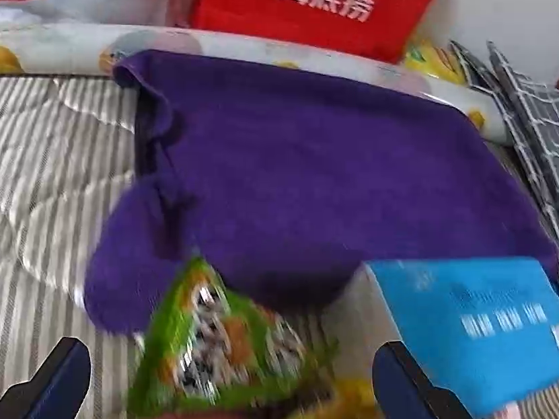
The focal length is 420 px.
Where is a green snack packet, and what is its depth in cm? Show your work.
Location: (217, 348)
Endpoints: (149, 324), (258, 405)
Apparent size = sqrt((258 - 149)**2 + (405 - 324)**2) = 136 px
Actual size ~ 5.2 cm
Distance from the camera = focal length * actual size / apparent size = 420 * 5.2 / 136 = 16.1 cm
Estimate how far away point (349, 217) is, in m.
0.28
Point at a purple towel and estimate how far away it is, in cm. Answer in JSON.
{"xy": [292, 178], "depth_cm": 29.0}
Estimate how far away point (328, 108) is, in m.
0.36
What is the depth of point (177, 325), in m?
0.15
